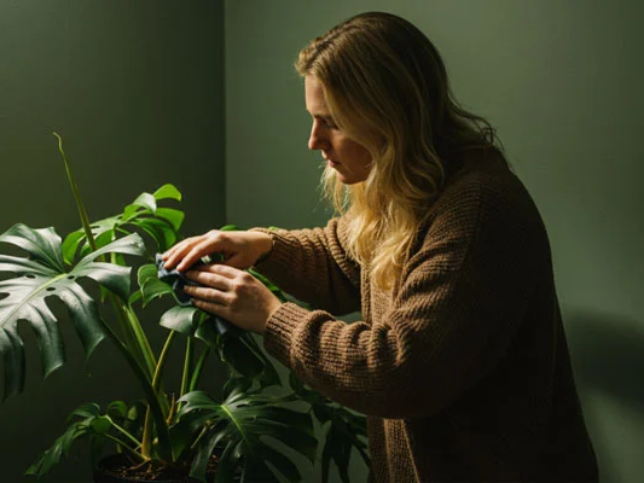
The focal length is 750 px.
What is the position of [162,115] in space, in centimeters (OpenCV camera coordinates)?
(-46, -36, 214)

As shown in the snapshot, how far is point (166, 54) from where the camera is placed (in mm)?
2142

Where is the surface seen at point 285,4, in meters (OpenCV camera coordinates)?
(-0.10, -0.68, 2.15)

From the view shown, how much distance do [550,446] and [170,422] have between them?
0.76 meters

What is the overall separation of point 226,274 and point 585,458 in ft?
2.14

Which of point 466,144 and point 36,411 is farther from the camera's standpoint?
point 36,411

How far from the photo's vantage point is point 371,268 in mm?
1341

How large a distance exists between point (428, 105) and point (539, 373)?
449mm

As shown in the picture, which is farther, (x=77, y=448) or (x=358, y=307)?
(x=77, y=448)

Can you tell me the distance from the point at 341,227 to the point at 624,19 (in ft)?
2.30

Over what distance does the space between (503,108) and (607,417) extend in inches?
27.6

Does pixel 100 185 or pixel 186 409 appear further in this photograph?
pixel 100 185

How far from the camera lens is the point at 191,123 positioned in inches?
87.6

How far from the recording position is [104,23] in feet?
6.51

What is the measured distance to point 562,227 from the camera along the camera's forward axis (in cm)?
162

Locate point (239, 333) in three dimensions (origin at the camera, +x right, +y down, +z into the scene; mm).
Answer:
(-141, 158, 1282)

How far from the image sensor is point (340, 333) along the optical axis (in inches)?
44.2

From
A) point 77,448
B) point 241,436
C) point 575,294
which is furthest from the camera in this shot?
point 77,448

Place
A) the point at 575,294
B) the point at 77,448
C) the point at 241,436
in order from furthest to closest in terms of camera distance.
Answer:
the point at 77,448 > the point at 575,294 > the point at 241,436

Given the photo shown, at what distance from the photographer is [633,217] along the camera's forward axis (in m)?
1.52

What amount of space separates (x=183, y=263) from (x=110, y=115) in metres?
0.86

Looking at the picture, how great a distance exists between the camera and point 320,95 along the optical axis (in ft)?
3.99

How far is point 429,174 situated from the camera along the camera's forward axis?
1.18 meters
